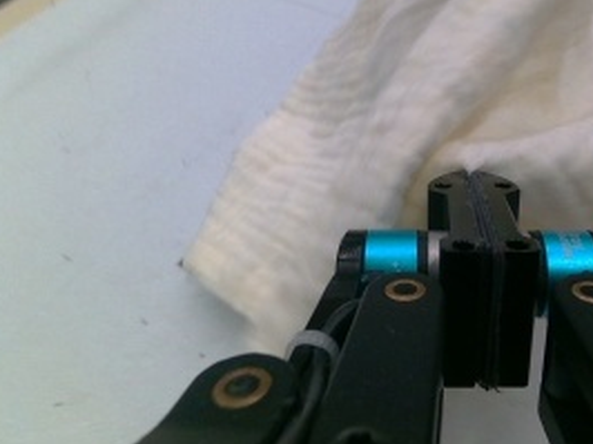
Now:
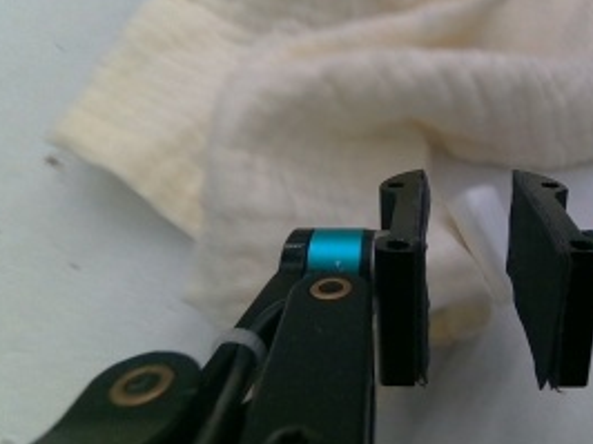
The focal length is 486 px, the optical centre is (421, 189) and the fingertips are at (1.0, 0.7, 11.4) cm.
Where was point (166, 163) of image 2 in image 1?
[250, 278]
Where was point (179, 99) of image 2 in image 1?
[271, 217]
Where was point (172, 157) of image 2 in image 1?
[255, 271]
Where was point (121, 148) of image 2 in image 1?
[224, 273]
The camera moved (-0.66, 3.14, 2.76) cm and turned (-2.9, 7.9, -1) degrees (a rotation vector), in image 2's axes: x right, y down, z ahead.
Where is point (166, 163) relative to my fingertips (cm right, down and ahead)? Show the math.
In image 1: (250, 278)
Lens distortion: small
Without the rotation = (250, 278) rotated by (2.9, -7.9, 1) degrees = (171, 254)
Shift in y = 254 - 163 = 91 px
Pixels from centre = 254 - 189 = 65 px
Depth = (focal length * move down - pixels from centre * move ahead) / shift = (486 * 3.14 - 65 * 2.76) / 91 = (1526.04 - 179.4) / 91 = 1346.64 / 91 = 14.8 cm
Right of the camera = (x - centre x) * depth / focal length = (166 - 421) * 14.8 / 486 = -7.8 cm
Down from the camera = (y - centre y) * depth / focal length = (163 - 189) * 14.8 / 486 = -0.8 cm
From the fingertips = (right, down, depth) - fingertips = (-7.8, -0.8, 14.8) - (1.0, 0.7, 11.4) = (-8.8, -1.5, 3.4) cm
Between the fingers? no
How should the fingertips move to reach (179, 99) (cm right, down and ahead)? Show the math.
In image 1: (271, 217)
Lens distortion: small
Without the rotation = (271, 217) rotated by (2.9, -7.9, 1) degrees = (194, 190)
Shift in y = 190 - 99 = 91 px
Pixels from centre = 190 - 189 = 1 px
Depth = (focal length * move down - pixels from centre * move ahead) / shift = (486 * 3.14 - 1 * 2.76) / 91 = (1526.04 - 2.76) / 91 = 1523.28 / 91 = 16.7 cm
Right of the camera = (x - centre x) * depth / focal length = (179 - 421) * 16.7 / 486 = -8.3 cm
Down from the camera = (y - centre y) * depth / focal length = (99 - 189) * 16.7 / 486 = -3.1 cm
From the fingertips = (right, down, depth) - fingertips = (-8.3, -3.1, 16.7) - (1.0, 0.7, 11.4) = (-9.3, -3.8, 5.3) cm
Between the fingers? no
